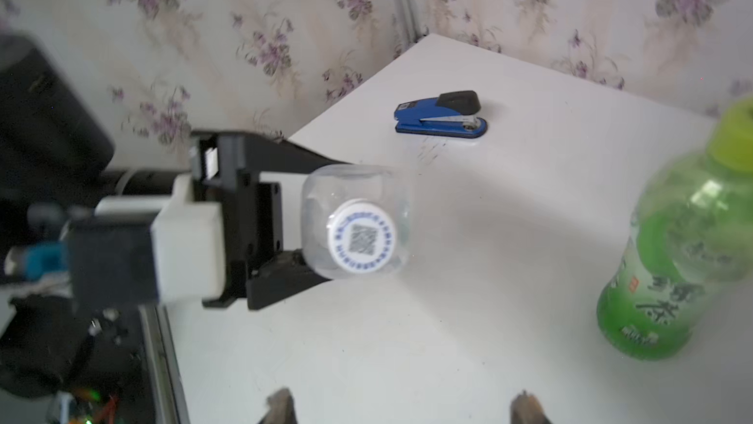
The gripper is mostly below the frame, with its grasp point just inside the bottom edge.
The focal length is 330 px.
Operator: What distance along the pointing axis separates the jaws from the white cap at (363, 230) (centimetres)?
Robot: 6.9 centimetres.
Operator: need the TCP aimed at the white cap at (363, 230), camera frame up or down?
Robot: Up.
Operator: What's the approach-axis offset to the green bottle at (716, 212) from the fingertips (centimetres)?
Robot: 9.0 centimetres.
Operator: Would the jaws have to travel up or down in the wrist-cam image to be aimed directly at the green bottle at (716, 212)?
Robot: Up.
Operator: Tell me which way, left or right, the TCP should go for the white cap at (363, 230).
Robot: Left.
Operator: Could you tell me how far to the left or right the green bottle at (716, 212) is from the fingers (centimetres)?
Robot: Right 16.0 centimetres.
